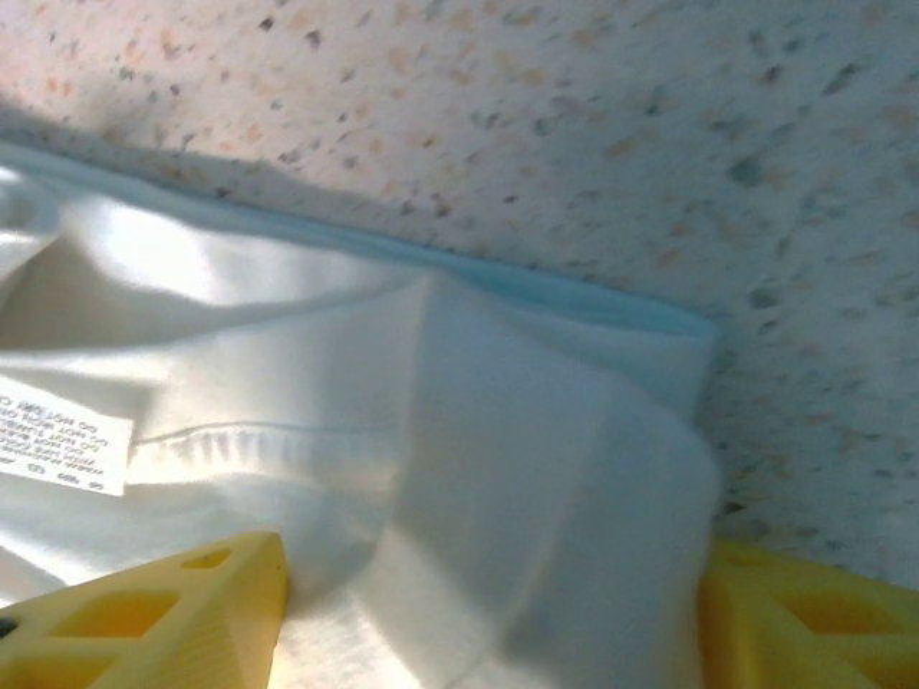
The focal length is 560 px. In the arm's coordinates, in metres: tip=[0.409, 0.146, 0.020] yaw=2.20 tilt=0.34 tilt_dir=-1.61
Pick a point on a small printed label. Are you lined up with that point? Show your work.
Small printed label: at (59, 451)
Going straight down, the gripper lands at: (470, 558)
Offset right in the picture ~ -0.075 m
Offset up in the picture ~ 0.015 m
Picture right, in the arm's axes = (cos(yaw), sin(yaw)) = (cos(2.20), sin(2.20)) = (-0.589, 0.808)
Picture up, in the arm's axes = (-sin(yaw), cos(yaw)) = (-0.808, -0.589)
Move = offset right * picture right + offset up * picture up = -0.075 * (-0.589, 0.808) + 0.015 * (-0.808, -0.589) = (0.032, -0.069) m
Target = tip + move = (0.409, 0.146) + (0.032, -0.069) = (0.441, 0.077) m
Length of the move = sqrt(0.032**2 + (-0.069)**2) = 0.076 m
Lined up (within 0.02 m)? 0.076 >= 0.02, so no
